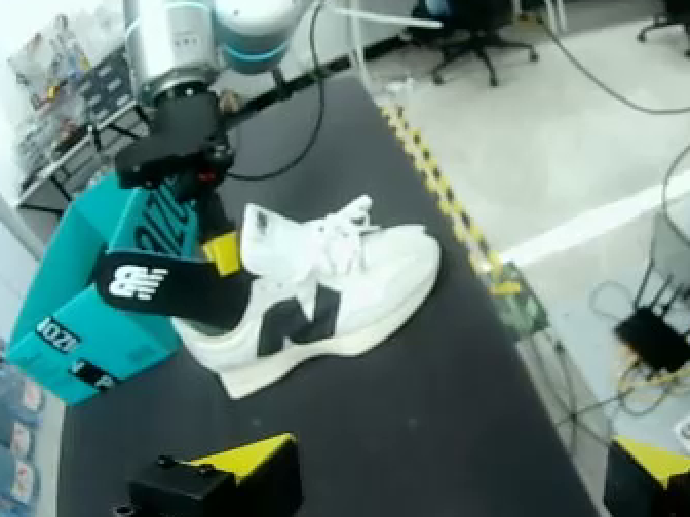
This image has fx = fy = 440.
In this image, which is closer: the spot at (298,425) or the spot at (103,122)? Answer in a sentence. Looking at the spot at (298,425) and the spot at (103,122), what sits nearer the lens is the spot at (298,425).
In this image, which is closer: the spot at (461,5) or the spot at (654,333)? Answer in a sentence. Looking at the spot at (461,5) and the spot at (654,333), what sits nearer the lens is the spot at (654,333).
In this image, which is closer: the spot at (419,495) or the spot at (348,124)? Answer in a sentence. Looking at the spot at (419,495) and the spot at (348,124), what sits nearer the lens is the spot at (419,495).
